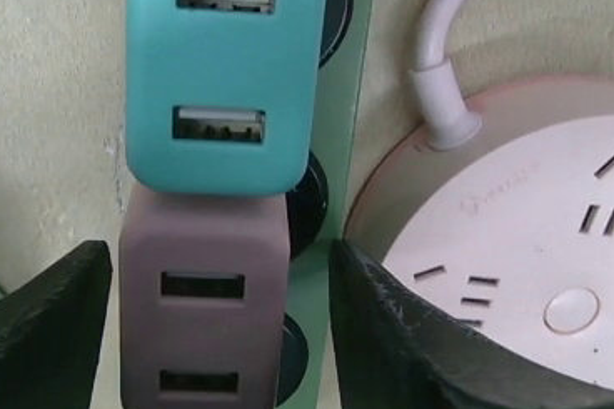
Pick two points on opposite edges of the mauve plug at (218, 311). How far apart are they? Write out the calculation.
True size ≈ 2.5 cm
Endpoints: (121, 304), (284, 317)
Size in pixels = sqrt((284 - 121)^2 + (317 - 304)^2) = 164 px
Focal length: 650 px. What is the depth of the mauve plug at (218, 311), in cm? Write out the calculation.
Distance from the camera = focal length * true size / size in pixels = 650 * 2.5 / 164 = 9.9 cm
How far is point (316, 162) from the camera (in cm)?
14.3
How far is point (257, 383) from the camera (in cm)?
10.5
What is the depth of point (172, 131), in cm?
8.7
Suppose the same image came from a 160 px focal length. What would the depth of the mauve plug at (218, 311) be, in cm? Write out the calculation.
Distance from the camera = focal length * true size / size in pixels = 160 * 2.5 / 164 = 2.4 cm
